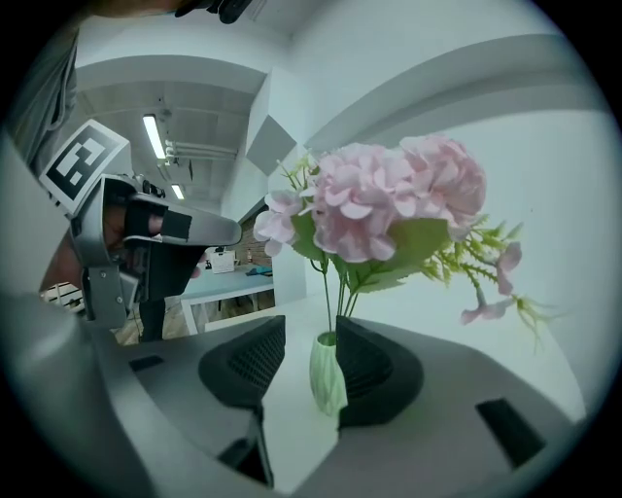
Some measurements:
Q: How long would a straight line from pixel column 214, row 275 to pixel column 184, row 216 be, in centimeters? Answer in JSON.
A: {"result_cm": 140.0}
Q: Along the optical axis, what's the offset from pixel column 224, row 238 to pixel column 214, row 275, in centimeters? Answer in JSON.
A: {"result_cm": 108.0}
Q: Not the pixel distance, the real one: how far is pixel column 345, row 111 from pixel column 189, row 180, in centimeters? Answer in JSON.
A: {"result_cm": 438.1}
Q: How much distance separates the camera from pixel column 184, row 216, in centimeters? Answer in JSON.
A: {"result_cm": 9.1}
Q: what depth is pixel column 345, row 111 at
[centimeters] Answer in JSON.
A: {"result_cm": 42.3}
